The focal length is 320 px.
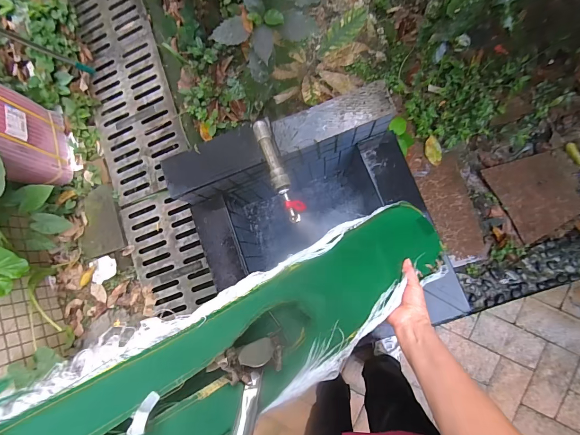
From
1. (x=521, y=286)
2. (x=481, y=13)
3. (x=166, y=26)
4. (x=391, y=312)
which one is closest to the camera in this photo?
(x=391, y=312)

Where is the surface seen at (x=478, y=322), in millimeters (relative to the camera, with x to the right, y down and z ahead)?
(660, 369, 1115)

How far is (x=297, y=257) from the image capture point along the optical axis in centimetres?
55.3

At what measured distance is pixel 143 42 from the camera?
1.37 metres

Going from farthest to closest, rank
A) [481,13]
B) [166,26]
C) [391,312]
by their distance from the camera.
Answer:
[166,26] > [481,13] > [391,312]

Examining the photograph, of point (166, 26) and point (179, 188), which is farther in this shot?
point (166, 26)

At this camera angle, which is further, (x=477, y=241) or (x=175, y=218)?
(x=175, y=218)

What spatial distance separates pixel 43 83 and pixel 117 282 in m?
0.92

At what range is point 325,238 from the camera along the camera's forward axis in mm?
582

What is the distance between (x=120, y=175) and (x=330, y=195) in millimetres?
883

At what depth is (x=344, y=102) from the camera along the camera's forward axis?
0.79 m

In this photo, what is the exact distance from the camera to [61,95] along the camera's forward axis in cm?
137.4

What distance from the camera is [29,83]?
1361 mm

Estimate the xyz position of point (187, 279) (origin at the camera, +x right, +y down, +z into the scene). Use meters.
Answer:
(-0.413, 0.251, 1.262)

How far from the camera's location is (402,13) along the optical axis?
1.24 m

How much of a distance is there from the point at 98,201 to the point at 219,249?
72.6cm

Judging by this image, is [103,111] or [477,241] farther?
[103,111]

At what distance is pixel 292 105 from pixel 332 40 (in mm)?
328

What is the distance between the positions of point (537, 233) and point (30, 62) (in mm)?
2169

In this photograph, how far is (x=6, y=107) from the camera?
3.696ft

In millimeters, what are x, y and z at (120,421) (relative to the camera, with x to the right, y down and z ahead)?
(-201, 243, 369)

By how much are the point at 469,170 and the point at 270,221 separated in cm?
76.1

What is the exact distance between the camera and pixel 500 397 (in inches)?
42.58
